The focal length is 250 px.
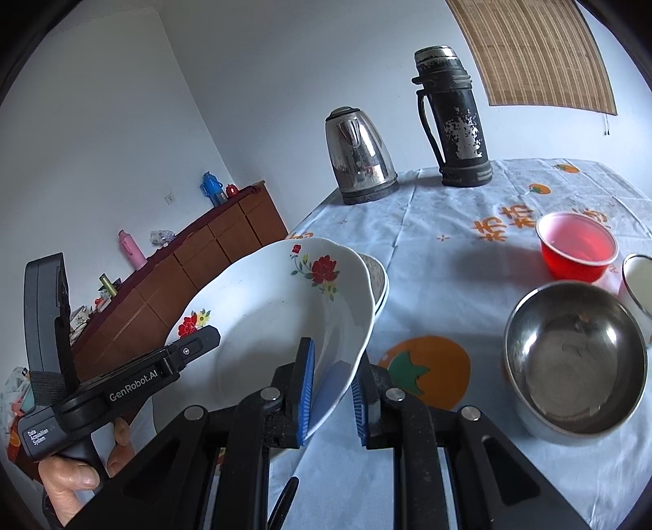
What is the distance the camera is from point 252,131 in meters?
2.013

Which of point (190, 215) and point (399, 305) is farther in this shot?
point (190, 215)

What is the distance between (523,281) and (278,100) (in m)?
2.231

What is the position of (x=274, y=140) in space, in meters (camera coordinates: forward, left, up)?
(2.008, 0.504, 1.289)

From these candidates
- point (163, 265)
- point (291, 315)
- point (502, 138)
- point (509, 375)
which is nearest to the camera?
point (509, 375)

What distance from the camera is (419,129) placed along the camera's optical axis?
4.788 ft

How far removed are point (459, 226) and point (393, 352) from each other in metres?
0.250

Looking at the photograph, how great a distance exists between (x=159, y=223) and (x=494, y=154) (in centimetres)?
280.5

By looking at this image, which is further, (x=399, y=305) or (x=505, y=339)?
(x=399, y=305)

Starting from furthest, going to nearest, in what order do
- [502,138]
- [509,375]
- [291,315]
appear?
[502,138] → [291,315] → [509,375]

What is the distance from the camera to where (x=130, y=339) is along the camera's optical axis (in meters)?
1.310

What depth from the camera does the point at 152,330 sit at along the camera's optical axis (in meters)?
1.471

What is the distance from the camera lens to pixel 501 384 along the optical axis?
15.6 centimetres

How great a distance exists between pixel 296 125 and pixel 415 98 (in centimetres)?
101.8

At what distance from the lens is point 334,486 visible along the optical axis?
14.1 centimetres

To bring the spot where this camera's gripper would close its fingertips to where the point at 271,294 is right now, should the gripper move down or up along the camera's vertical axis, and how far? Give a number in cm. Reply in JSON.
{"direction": "up", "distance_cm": 2.5}

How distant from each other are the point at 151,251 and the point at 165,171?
2.552 ft

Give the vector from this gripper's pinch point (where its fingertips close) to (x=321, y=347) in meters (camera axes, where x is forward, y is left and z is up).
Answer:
(0.009, 0.005, -0.001)

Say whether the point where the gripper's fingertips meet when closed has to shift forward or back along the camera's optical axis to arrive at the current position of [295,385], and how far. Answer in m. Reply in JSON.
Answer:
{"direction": "back", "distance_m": 0.044}

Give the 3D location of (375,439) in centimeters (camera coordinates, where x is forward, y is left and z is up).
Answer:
(6.7, -1.5, -5.0)

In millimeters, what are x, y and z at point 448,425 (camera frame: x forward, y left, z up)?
(65, -39, -47)

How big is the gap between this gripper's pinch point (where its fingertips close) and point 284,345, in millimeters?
42

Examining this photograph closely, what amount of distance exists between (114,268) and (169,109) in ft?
5.505

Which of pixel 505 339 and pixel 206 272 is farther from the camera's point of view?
pixel 206 272

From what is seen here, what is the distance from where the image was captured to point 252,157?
2228mm

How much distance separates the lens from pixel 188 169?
81.73 inches

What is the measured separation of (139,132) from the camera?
1536mm
